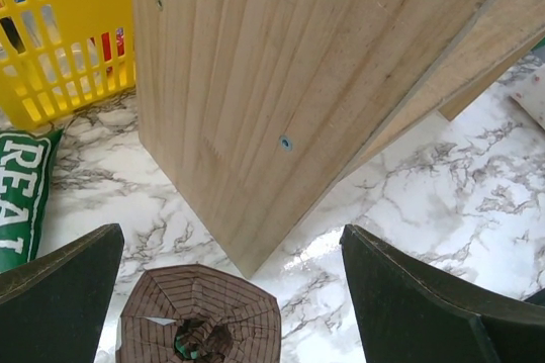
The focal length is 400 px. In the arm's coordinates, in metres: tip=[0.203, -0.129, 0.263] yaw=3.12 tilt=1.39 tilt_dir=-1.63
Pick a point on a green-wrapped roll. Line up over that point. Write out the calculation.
Green-wrapped roll: pixel (199, 343)
Going straight down, the gripper lands at: (196, 311)
Offset right in the image: about 0.003 m
Offset up in the image: about -0.019 m
Image right, in the arm's axes = (cos(yaw), sin(yaw)) = (cos(3.12), sin(3.12)) = (-1.000, 0.022)
Image up, in the arm's axes = (-sin(yaw), cos(yaw)) = (-0.022, -1.000)
Move = offset right * image right + offset up * image up = 0.003 * (-1.000, 0.022) + (-0.019) * (-0.022, -1.000) = (-0.003, 0.019) m
Goal = tip + move = (0.203, -0.129) + (-0.003, 0.019) = (0.200, -0.110) m
Length of the move = sqrt((-0.003)^2 + 0.019^2) = 0.019 m
Lined up already (within 0.02 m)? 0.019 < 0.02, so yes
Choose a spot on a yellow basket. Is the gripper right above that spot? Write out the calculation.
Yellow basket: pixel (43, 38)
Going straight down, the gripper lands at: (196, 311)
Offset right in the image: about -0.141 m
Offset up in the image: about 0.207 m
Image right, in the arm's axes = (cos(yaw), sin(yaw)) = (cos(3.12), sin(3.12)) = (-1.000, 0.022)
Image up, in the arm's axes = (-sin(yaw), cos(yaw)) = (-0.022, -1.000)
Move = offset right * image right + offset up * image up = -0.141 * (-1.000, 0.022) + 0.207 * (-0.022, -1.000) = (0.136, -0.210) m
Goal = tip + move = (0.203, -0.129) + (0.136, -0.210) = (0.339, -0.339) m
Length of the move = sqrt(0.136^2 + (-0.210)^2) = 0.250 m
Lined up (within 0.02 m)? 0.250 >= 0.02, so no
